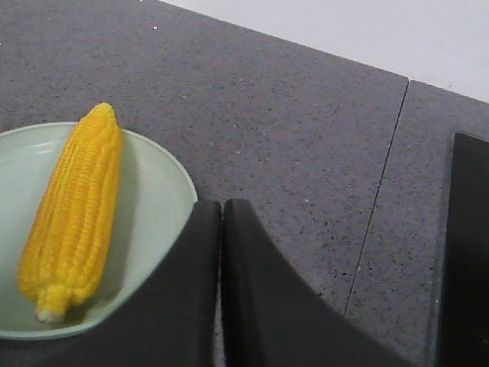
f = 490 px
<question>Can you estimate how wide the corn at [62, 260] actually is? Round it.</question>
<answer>around 5 centimetres</answer>
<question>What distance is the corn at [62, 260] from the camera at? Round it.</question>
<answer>around 29 centimetres</answer>
